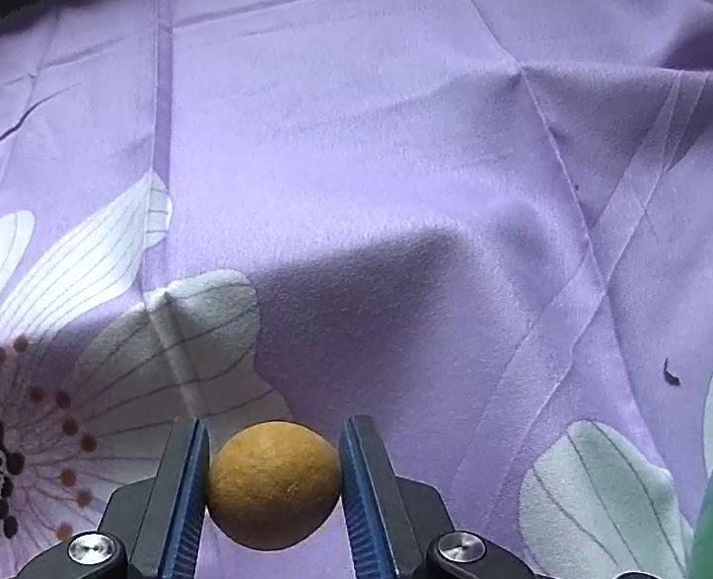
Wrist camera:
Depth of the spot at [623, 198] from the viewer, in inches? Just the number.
7.9
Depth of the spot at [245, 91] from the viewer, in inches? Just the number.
10.5
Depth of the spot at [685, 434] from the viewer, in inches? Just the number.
6.1
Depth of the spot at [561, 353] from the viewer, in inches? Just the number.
6.0
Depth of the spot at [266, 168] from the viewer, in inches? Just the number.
9.1
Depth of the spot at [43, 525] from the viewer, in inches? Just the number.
6.6
